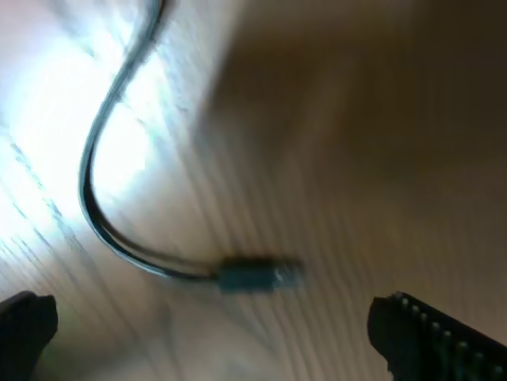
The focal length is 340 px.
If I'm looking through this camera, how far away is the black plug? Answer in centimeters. 17.5
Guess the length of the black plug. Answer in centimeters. 4.3
